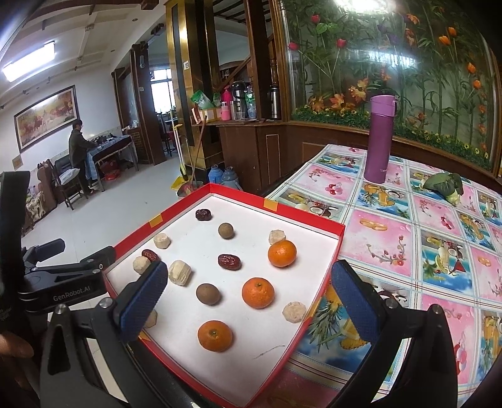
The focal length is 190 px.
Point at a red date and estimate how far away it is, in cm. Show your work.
Pixel: (229, 262)
Edge pixels: (217, 260), (241, 263)
Size in the image = √((241 - 217)² + (263 - 260)²) = 24 px
Real size ≈ 2.9 cm
Distance from the camera = focal length × real size / size in the image = 190 × 2.9 / 24 = 23.0 cm
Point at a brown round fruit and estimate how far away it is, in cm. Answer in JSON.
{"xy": [208, 294], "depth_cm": 18.2}
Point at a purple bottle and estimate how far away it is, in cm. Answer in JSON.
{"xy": [380, 139], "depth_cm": 35.6}
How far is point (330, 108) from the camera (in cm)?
116.7
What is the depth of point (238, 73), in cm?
166.5
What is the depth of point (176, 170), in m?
2.886
